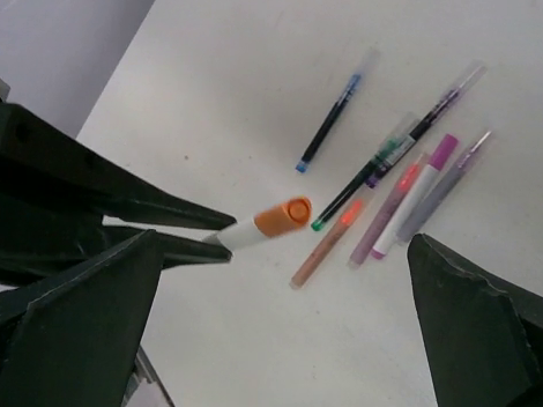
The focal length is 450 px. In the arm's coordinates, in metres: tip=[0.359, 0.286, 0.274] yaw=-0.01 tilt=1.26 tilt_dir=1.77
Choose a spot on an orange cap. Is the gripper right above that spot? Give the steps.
Orange cap: at (283, 215)
Spot straight below the gripper: (471, 295)
Gap right in the picture ≈ -0.017 m
Gap up in the picture ≈ 0.017 m
Picture right, in the arm's axes = (cos(yaw), sin(yaw)) = (cos(-0.01), sin(-0.01)) = (1.000, -0.010)
Picture up, in the arm's axes = (-sin(yaw), cos(yaw)) = (0.010, 1.000)
Move = gap right × picture right + gap up × picture up = -0.017 × (1.000, -0.010) + 0.017 × (0.010, 1.000) = (-0.017, 0.017) m
Target = tip + move = (0.359, 0.286) + (-0.017, 0.017) = (0.342, 0.303) m
Length of the move = √((-0.017)² + 0.017²) = 0.024 m
Lined up (within 0.02 m)? 0.024 ≥ 0.02, so no
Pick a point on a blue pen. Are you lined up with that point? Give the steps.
Blue pen: at (333, 120)
Spot straight below the gripper: (471, 295)
Gap right in the picture ≈ -0.113 m
Gap up in the picture ≈ 0.174 m
Picture right, in the arm's axes = (cos(yaw), sin(yaw)) = (cos(-0.01), sin(-0.01)) = (1.000, -0.010)
Picture up, in the arm's axes = (-sin(yaw), cos(yaw)) = (0.010, 1.000)
Move = gap right × picture right + gap up × picture up = -0.113 × (1.000, -0.010) + 0.174 × (0.010, 1.000) = (-0.111, 0.175) m
Target = tip + move = (0.359, 0.286) + (-0.111, 0.175) = (0.248, 0.461) m
Length of the move = √((-0.111)² + 0.175²) = 0.207 m
Lined up (within 0.02 m)? 0.207 ≥ 0.02, so no
